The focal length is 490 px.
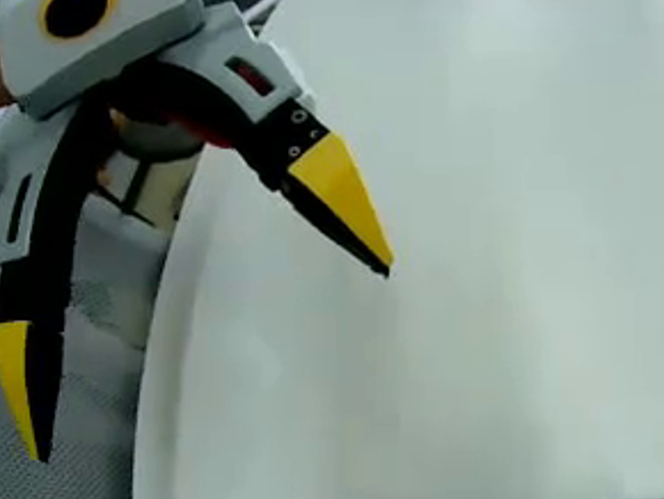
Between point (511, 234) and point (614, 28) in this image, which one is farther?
point (614, 28)

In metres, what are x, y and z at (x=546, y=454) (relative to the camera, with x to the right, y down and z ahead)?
(0.088, 0.086, 0.176)

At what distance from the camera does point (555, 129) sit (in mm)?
279

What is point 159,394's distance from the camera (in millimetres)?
277

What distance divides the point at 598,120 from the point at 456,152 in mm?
94

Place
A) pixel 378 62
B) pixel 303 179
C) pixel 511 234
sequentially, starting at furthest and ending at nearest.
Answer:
pixel 378 62, pixel 511 234, pixel 303 179

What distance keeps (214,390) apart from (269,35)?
0.38 metres

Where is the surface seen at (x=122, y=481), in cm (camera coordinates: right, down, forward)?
(-14.9, 13.2, 27.5)

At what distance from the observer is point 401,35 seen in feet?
1.31

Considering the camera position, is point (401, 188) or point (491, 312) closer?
point (491, 312)

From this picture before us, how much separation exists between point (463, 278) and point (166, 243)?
0.22 meters

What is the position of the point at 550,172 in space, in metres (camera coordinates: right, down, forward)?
(0.121, -0.049, 0.260)

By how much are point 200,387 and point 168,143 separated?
94.5cm

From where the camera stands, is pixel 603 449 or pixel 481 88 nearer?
pixel 603 449

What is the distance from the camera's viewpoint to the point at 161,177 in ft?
5.63

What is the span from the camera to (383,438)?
0.685 feet

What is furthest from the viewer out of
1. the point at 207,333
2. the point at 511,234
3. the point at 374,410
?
the point at 207,333

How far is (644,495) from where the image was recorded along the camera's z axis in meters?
0.15

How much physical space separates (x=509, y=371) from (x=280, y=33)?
0.43 metres

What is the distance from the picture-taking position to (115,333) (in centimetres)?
31.5

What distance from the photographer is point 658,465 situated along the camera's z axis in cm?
15.3

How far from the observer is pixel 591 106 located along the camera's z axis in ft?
0.92

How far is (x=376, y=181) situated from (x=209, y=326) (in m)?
0.13
